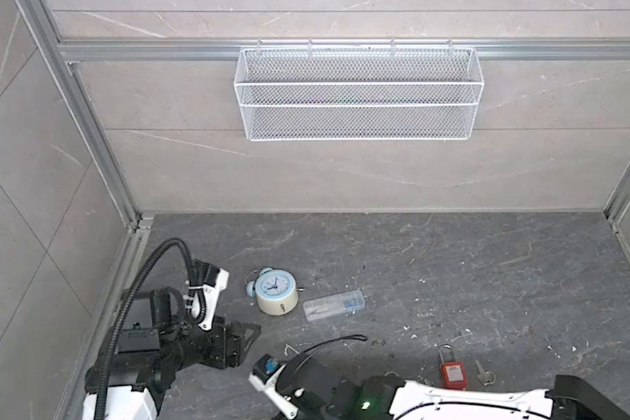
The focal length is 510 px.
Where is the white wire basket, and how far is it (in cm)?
(279, 105), 101.2 cm
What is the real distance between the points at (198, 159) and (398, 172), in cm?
46.0
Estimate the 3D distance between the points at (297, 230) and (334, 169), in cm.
16.9
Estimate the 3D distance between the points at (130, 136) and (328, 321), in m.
0.589
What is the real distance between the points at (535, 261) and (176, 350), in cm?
82.1
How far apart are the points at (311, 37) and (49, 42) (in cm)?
46.9
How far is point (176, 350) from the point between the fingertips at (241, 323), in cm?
16.5
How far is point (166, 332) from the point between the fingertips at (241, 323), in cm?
17.5
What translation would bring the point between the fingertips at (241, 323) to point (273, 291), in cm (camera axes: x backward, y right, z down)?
-21.9, 1.7, -3.7
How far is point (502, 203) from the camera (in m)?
1.258
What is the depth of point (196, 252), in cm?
116.8
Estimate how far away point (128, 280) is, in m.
1.128
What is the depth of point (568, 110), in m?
1.053
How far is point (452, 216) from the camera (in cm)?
123.6
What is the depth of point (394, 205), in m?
1.265
